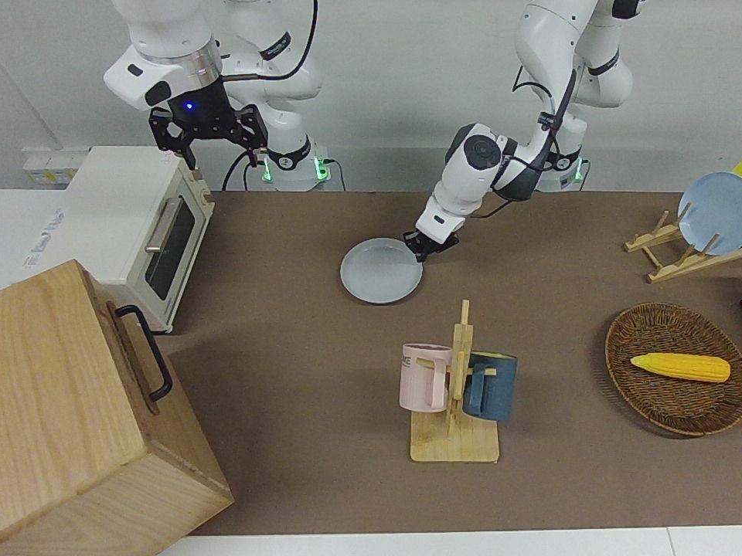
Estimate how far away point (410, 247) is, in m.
1.02
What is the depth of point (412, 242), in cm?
100.9
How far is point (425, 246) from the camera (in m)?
1.02
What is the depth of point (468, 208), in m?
0.89
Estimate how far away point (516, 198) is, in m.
0.92
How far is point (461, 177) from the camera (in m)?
0.82
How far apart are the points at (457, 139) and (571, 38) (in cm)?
25.6
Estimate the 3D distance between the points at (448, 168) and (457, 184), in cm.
3.4
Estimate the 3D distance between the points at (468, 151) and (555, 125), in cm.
18.9
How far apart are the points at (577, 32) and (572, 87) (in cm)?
8.9
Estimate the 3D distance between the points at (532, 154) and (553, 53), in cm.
17.2
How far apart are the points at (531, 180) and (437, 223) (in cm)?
19.3
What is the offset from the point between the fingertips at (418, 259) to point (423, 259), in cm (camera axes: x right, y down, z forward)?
1.3, 0.1, -1.8
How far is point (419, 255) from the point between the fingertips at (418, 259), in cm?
2.5
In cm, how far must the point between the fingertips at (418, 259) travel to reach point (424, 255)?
3.1
